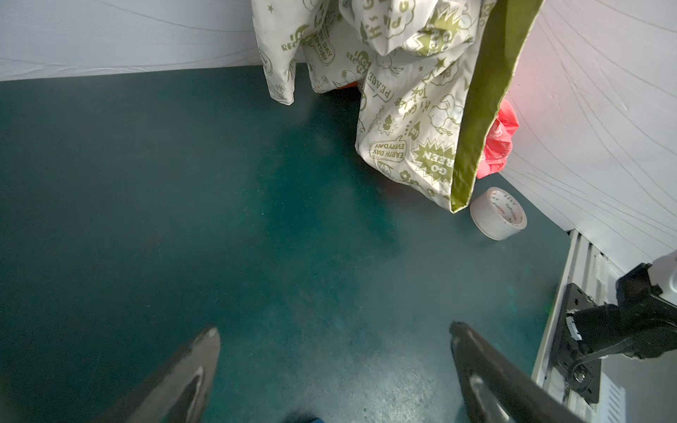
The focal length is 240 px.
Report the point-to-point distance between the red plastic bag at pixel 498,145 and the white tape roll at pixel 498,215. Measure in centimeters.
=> About 16.8 centimetres.
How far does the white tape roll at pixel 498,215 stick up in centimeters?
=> About 4.8 centimetres.
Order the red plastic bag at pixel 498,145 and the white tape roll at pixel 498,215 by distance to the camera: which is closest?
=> The white tape roll.
